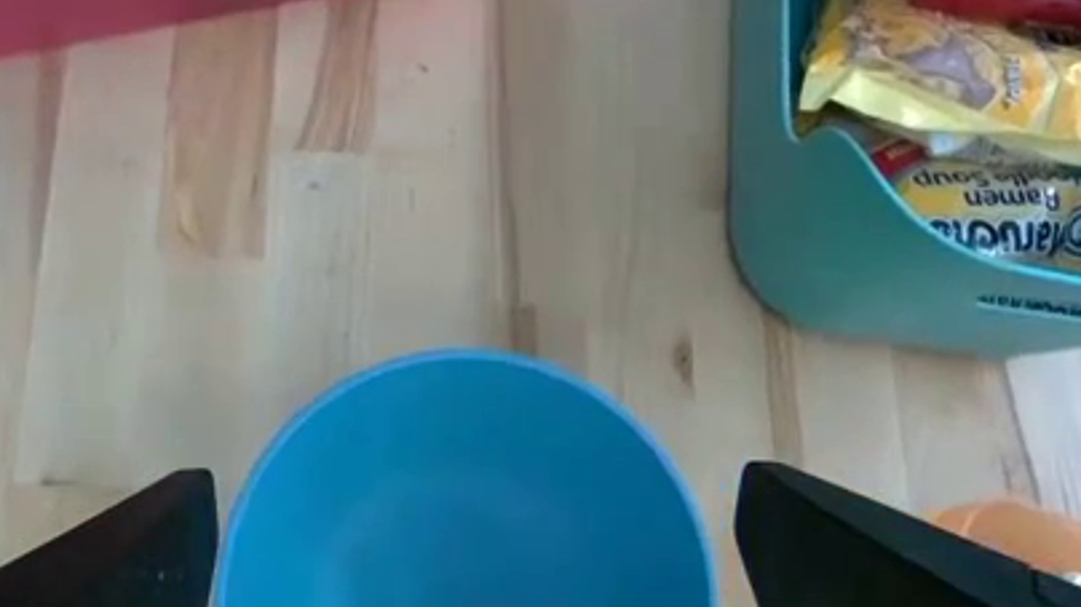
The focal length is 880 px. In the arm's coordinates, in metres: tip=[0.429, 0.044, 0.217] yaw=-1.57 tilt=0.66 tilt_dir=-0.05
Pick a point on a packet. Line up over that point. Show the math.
Packet: at (959, 78)
Going straight down, the gripper lands at: (418, 591)
Offset right in the image ≈ 0.189 m
Offset up in the image ≈ 0.175 m
Image right, in the arm's axes = (cos(yaw), sin(yaw)) = (cos(-1.57), sin(-1.57)) = (0.001, -1.000)
Image up, in the arm's axes = (-sin(yaw), cos(yaw)) = (1.000, 0.001)
Move = offset right × image right + offset up × image up = 0.189 × (0.001, -1.000) + 0.175 × (1.000, 0.001) = (0.175, -0.189) m
Target = tip + move = (0.429, 0.044) + (0.175, -0.189) = (0.604, -0.145) m
Distance to move = √(0.175² + (-0.189)²) = 0.258 m
Lined up to begin with (within 0.02 m)? 0.258 ≥ 0.02, so no
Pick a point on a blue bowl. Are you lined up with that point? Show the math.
Blue bowl: at (469, 597)
Going straight down, the gripper lands at: (418, 591)
Offset right in the image ≈ 0.019 m
Offset up in the image ≈ -0.002 m
Image right, in the arm's axes = (cos(yaw), sin(yaw)) = (cos(-1.57), sin(-1.57)) = (0.001, -1.000)
Image up, in the arm's axes = (-sin(yaw), cos(yaw)) = (1.000, 0.001)
Move = offset right × image right + offset up × image up = 0.019 × (0.001, -1.000) + (-0.002) × (1.000, 0.001) = (-0.002, -0.019) m
Target = tip + move = (0.429, 0.044) + (-0.002, -0.019) = (0.427, 0.025) m
Distance to move = √((-0.002)² + (-0.019)²) = 0.019 m
Lined up (within 0.02 m)? 0.019 < 0.02, so yes
